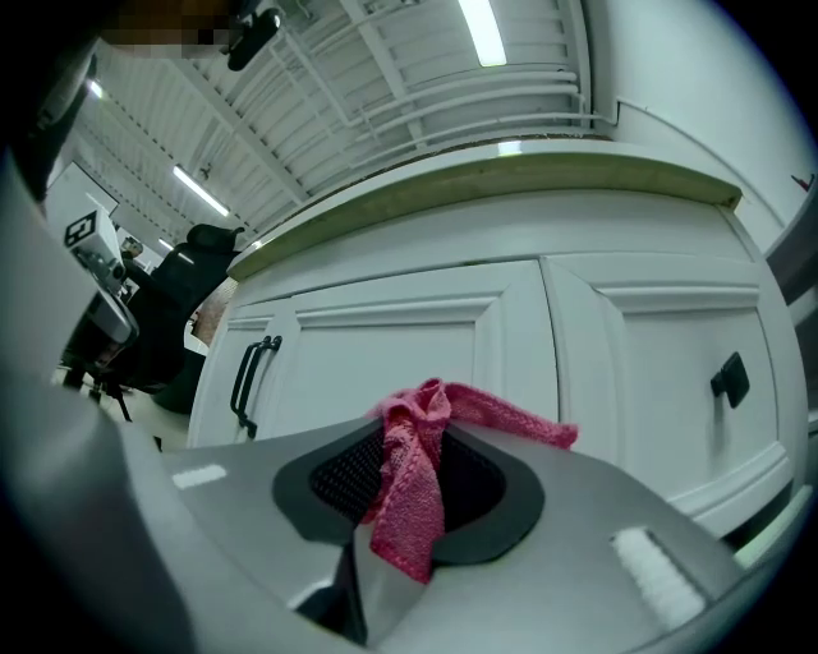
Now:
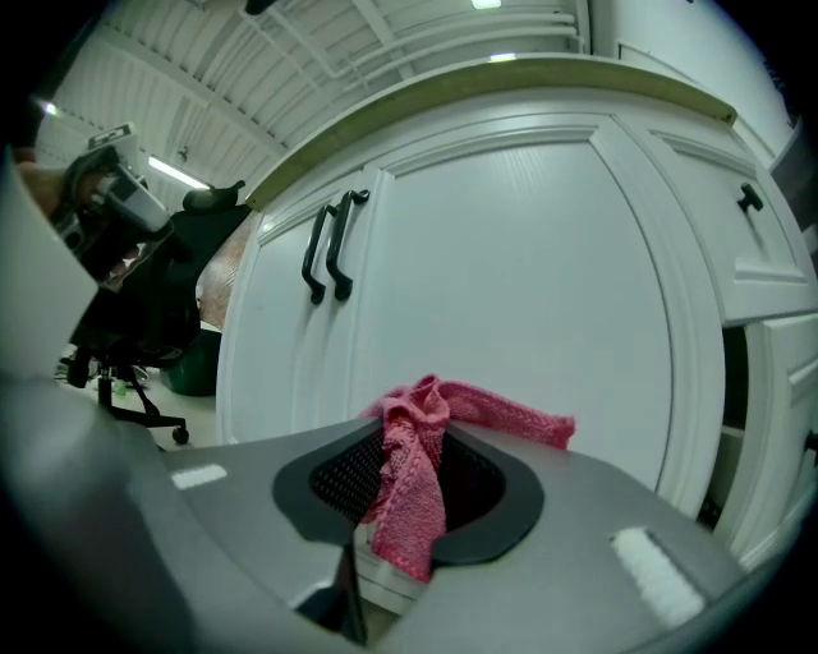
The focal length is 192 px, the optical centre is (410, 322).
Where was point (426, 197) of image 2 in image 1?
[305, 374]
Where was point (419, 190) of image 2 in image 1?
[304, 363]
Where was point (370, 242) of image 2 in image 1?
[271, 397]
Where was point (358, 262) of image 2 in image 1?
[262, 412]
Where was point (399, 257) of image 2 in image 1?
[281, 425]
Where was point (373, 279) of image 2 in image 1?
[267, 432]
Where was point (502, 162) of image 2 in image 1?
[362, 358]
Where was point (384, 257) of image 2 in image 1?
[274, 418]
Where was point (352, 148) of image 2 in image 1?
[296, 263]
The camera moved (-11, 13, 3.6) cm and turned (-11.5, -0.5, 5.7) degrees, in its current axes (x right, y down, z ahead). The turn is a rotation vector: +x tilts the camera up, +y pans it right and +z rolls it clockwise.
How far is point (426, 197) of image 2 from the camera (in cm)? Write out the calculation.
Match in image 1: (305, 374)
Lens distortion: too large to triangulate
Estimated depth ≈ 14.4 cm
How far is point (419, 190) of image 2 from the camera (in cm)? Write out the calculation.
Match in image 1: (304, 363)
Lens distortion: too large to triangulate
Estimated depth ≈ 14.9 cm
